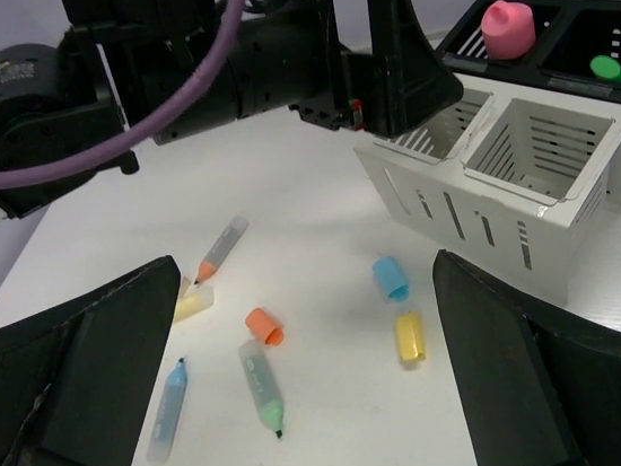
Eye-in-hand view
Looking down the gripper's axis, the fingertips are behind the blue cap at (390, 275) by 15.0 cm.
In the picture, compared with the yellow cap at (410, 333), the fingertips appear higher.
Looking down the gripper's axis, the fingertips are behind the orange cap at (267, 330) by 11.9 cm.
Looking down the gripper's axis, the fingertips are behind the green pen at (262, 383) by 6.8 cm.
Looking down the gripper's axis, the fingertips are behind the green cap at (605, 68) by 22.0 cm.
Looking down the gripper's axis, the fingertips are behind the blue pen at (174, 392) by 7.2 cm.
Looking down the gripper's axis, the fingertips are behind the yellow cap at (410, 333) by 8.8 cm.
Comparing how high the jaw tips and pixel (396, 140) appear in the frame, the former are lower.
